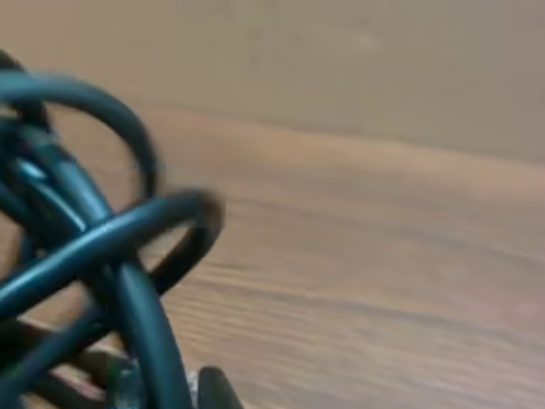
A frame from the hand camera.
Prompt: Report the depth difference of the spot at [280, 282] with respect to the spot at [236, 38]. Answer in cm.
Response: -19.1 cm

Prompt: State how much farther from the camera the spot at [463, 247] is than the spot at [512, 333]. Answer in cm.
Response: 7.9 cm

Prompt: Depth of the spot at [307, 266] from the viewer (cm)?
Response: 51.5 cm

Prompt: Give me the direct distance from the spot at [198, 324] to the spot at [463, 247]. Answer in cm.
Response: 23.5 cm

